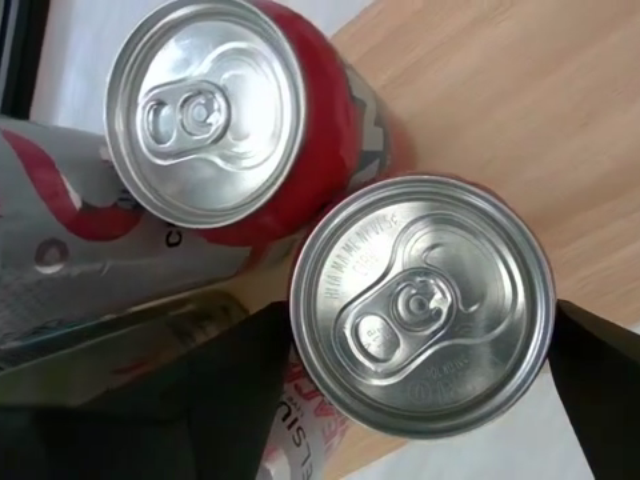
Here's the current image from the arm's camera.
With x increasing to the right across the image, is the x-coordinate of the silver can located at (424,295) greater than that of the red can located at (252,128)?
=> yes
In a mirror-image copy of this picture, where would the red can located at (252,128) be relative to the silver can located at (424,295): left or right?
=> right
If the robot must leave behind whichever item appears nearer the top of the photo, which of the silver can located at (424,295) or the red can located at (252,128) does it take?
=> the silver can
